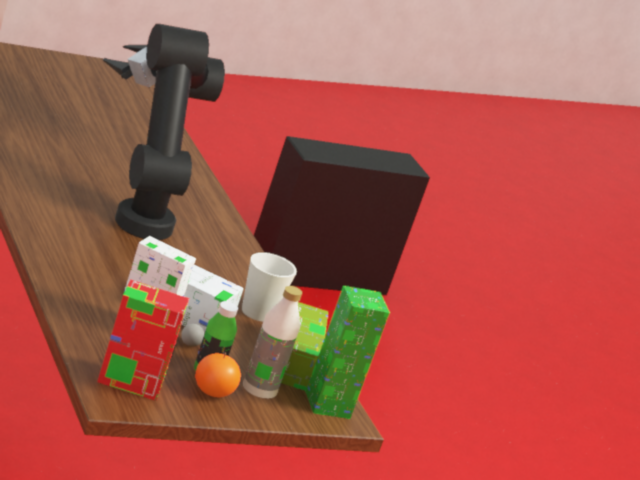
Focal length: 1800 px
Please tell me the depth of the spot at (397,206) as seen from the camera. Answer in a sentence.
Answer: From the viewpoint of this photo, the spot at (397,206) is 16.4 feet away.
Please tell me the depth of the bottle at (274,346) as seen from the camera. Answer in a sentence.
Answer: From the viewpoint of this photo, the bottle at (274,346) is 9.9 feet away.
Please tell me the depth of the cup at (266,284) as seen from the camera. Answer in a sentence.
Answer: From the viewpoint of this photo, the cup at (266,284) is 10.7 feet away.
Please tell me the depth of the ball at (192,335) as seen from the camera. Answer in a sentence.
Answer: From the viewpoint of this photo, the ball at (192,335) is 10.2 feet away.
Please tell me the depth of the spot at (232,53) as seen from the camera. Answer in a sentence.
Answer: From the viewpoint of this photo, the spot at (232,53) is 20.8 feet away.
